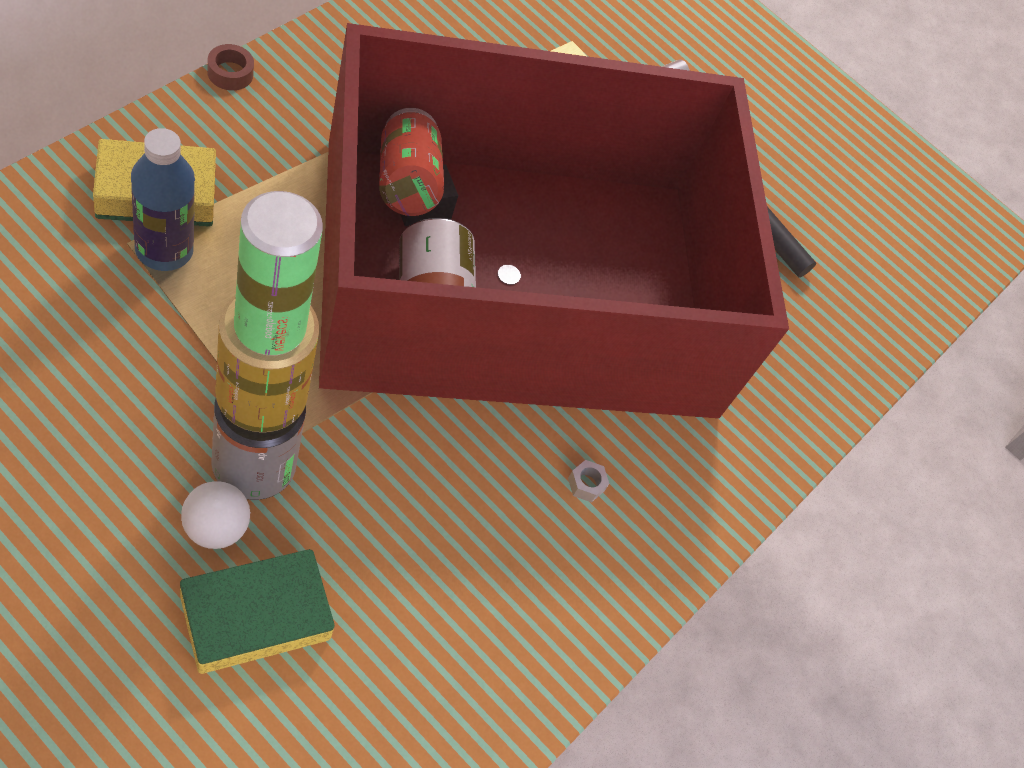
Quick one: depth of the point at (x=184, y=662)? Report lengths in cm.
About 100.9 cm from the camera.
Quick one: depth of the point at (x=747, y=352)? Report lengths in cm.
About 113.6 cm from the camera.
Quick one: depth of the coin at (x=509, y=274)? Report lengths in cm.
About 127.0 cm from the camera.
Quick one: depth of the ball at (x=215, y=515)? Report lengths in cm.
About 102.0 cm from the camera.
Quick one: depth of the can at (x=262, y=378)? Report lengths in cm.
About 92.4 cm from the camera.
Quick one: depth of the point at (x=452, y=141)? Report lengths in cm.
About 129.8 cm from the camera.
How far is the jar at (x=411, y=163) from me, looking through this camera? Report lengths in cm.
That's 114.0 cm.
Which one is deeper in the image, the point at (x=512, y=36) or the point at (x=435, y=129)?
The point at (x=512, y=36) is more distant.
